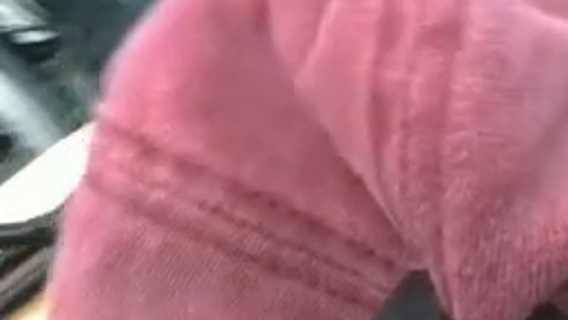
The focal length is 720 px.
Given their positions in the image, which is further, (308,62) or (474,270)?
(308,62)

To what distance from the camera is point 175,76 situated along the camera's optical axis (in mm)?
136

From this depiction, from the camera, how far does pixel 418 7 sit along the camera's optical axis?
11.3cm

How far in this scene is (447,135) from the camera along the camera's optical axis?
0.329 feet

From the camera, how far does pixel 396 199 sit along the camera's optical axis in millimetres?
103

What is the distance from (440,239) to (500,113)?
0.79 inches

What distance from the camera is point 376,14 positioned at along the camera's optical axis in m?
0.116

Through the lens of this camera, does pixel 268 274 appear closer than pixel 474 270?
No

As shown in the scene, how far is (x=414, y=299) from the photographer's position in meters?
0.090

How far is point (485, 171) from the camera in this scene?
97 mm

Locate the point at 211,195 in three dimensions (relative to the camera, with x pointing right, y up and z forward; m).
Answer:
(-0.012, -0.006, 0.129)

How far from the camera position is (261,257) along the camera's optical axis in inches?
4.96

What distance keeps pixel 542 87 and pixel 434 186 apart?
0.023 m

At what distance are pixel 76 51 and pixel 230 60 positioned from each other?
51.1 cm

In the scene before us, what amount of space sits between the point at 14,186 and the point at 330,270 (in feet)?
2.686

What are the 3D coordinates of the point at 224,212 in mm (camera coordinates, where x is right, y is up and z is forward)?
(-10, -9, 128)

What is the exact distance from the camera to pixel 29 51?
233.3 centimetres

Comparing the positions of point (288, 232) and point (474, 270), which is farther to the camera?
point (288, 232)

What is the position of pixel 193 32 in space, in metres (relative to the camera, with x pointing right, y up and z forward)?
(-0.016, 0.023, 0.138)

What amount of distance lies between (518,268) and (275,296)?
0.159 ft
